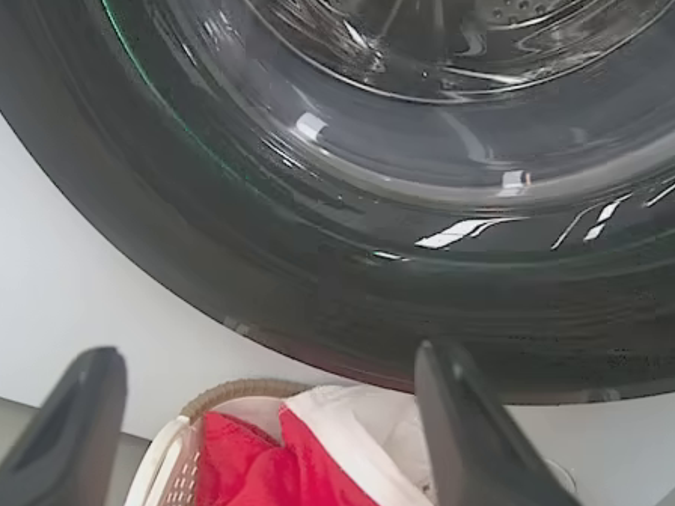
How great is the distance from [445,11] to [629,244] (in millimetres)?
153

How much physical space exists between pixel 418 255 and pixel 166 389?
9.57 inches

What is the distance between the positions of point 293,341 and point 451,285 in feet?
0.33

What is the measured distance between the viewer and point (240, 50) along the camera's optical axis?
39.4 centimetres

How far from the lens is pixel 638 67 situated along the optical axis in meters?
0.38

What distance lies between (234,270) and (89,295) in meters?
0.14

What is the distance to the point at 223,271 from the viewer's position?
0.42 meters

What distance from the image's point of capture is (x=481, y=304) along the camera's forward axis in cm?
40.9

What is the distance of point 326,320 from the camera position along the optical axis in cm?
42.9

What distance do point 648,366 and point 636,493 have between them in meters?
0.21

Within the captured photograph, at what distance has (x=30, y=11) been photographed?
0.34 m

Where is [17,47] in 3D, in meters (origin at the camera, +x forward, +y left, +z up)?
(0.347, 0.157, 0.101)

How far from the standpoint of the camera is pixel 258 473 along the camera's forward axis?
46.7 centimetres

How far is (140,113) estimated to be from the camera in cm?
37.1

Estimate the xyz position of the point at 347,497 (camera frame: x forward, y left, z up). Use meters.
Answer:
(0.462, -0.006, -0.153)

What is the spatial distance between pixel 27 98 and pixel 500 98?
9.86 inches

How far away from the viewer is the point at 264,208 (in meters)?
0.40

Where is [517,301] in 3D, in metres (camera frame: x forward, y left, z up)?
(0.405, -0.096, -0.027)
